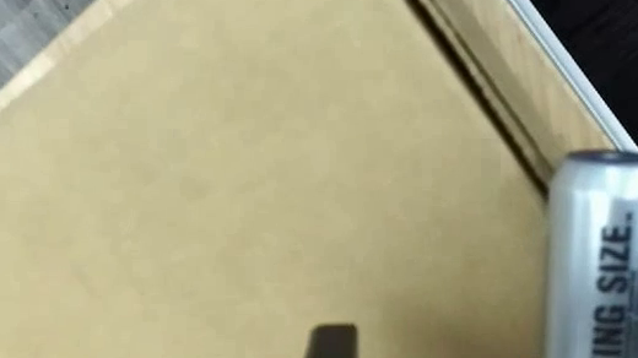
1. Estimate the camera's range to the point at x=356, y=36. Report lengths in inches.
The camera is 6.5 inches from the point at x=356, y=36.
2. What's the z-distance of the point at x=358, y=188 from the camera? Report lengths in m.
0.172 meters from the camera.
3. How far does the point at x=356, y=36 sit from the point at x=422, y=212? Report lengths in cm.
I get 3.5 centimeters.
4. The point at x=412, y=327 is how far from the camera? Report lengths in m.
It's 0.176 meters away.
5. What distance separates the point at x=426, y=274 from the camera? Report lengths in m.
Maybe 0.173 meters.
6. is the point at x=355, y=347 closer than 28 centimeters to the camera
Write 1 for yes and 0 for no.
1
